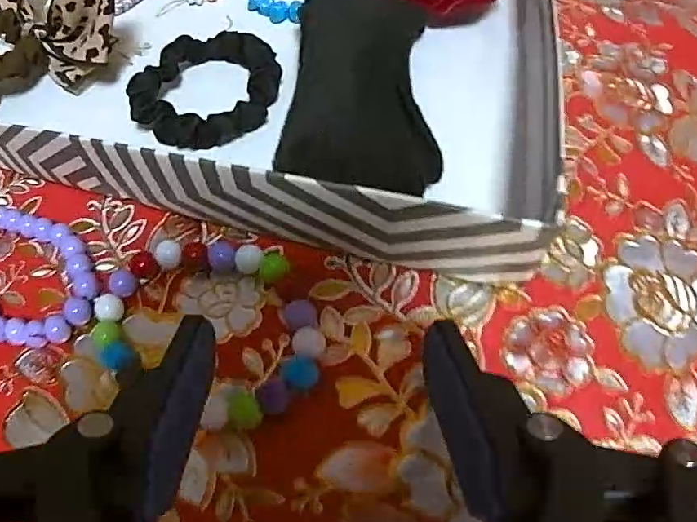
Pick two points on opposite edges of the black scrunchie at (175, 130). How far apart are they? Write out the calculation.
Actual span ≈ 6.2 cm
Edge pixels: (128, 97), (279, 85)
Span in pixels = √((279 - 128)² + (97 - 85)²) = 151 px
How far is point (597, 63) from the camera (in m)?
0.20
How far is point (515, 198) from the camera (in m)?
0.16
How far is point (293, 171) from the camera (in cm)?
14.7
